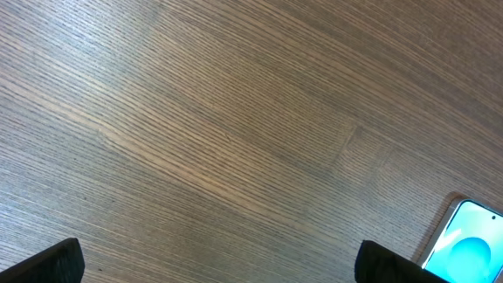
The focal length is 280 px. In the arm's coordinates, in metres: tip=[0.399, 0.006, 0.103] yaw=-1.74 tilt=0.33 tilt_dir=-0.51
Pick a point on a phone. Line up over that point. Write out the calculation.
Phone: at (461, 258)
Going straight down, the gripper lands at: (204, 178)
Gap right in the image ≈ 0.218 m
Gap up in the image ≈ -0.072 m
Image right, in the arm's axes = (cos(yaw), sin(yaw)) = (cos(-1.74), sin(-1.74)) = (-0.168, -0.986)
Image up, in the arm's axes = (-sin(yaw), cos(yaw)) = (0.986, -0.168)
Move = gap right × image right + gap up × image up = 0.218 × (-0.168, -0.986) + (-0.072) × (0.986, -0.168) = (-0.108, -0.203) m
Goal = tip + move = (0.399, 0.006) + (-0.108, -0.203) = (0.291, -0.197) m
Distance to move = √((-0.108)² + (-0.203)²) = 0.230 m
Lined up before the move (within 0.02 m)? 0.230 ≥ 0.02, so no
